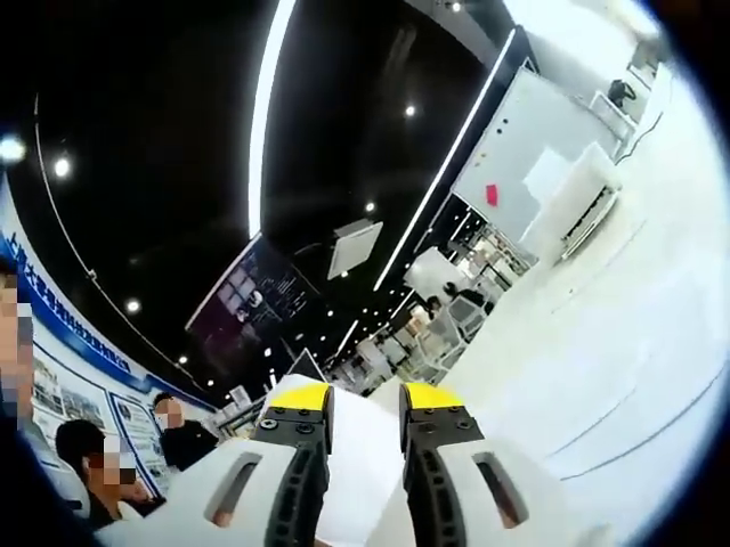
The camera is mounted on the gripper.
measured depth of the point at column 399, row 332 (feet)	15.9
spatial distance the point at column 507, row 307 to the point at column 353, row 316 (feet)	15.2
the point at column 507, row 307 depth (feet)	2.6
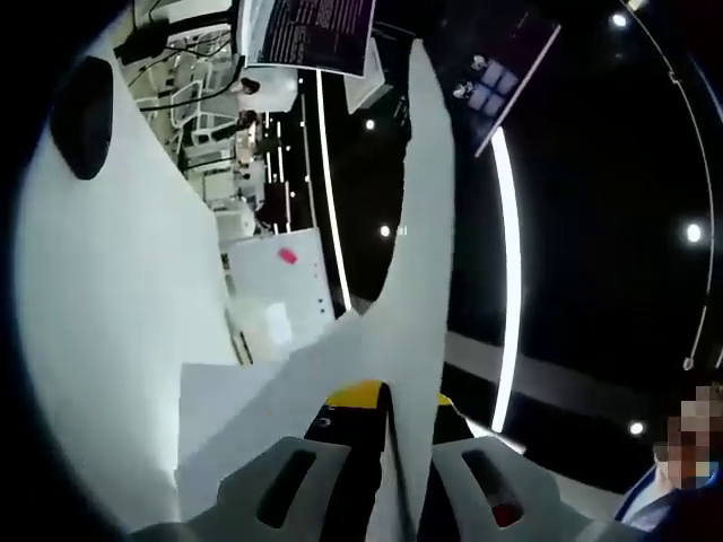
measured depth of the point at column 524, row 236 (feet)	5.9
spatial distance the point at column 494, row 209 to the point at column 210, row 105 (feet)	8.9
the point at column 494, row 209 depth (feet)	6.7
